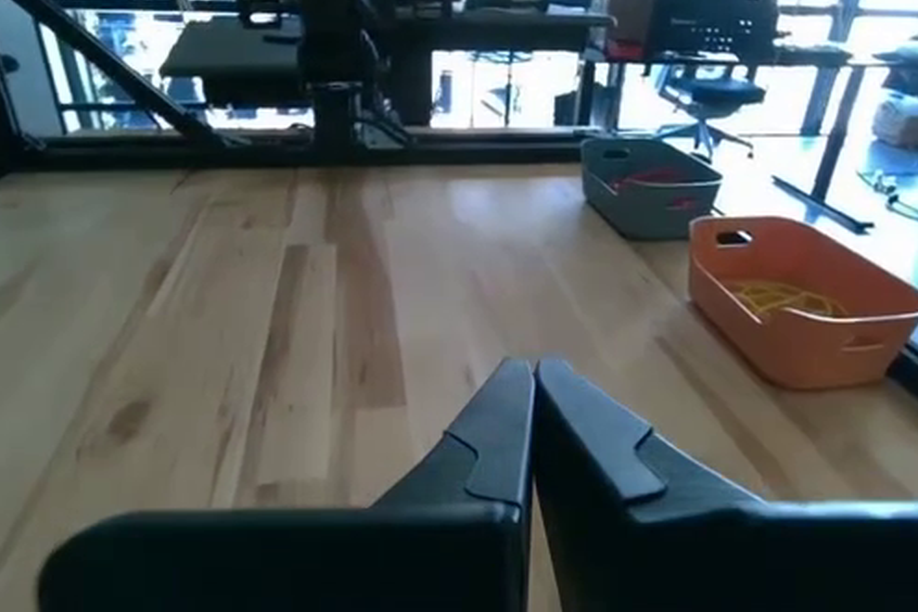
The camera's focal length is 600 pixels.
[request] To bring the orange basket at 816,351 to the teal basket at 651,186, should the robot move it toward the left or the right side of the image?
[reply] Left.
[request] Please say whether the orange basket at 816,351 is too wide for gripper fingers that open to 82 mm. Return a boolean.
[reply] True
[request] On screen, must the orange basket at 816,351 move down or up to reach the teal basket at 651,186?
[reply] Up.
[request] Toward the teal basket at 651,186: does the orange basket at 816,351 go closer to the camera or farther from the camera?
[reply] Farther.
